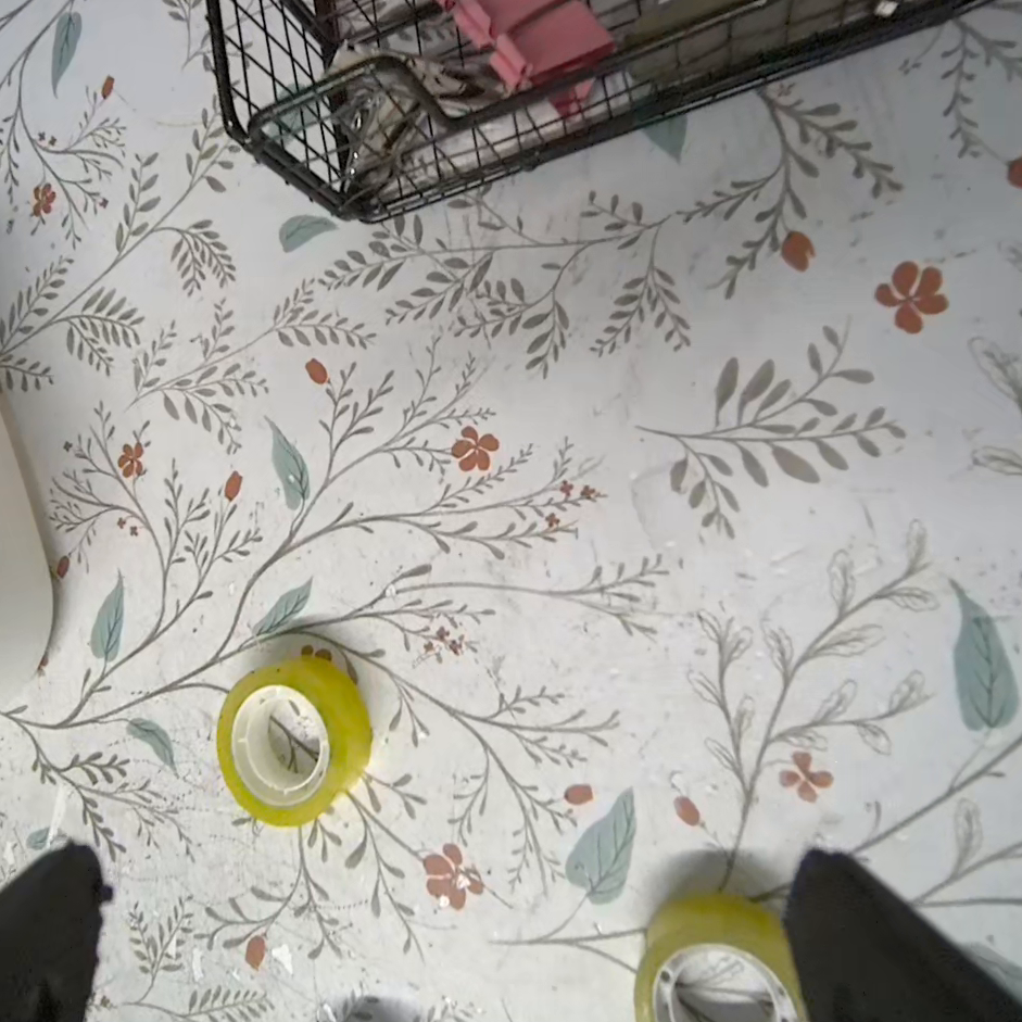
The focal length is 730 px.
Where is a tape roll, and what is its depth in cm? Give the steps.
Position in the image: (292, 723)
Opposite edges: (220, 768), (368, 718)
Span in the image = √((368 − 220)² + (768 − 718)²) = 156 px
True span ≈ 5.2 cm
Depth = focal length × true span ÷ span in the image = 730 × 5.2 ÷ 156 = 24.3 cm
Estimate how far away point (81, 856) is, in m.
0.09
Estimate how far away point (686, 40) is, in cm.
19.1
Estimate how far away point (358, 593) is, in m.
0.25
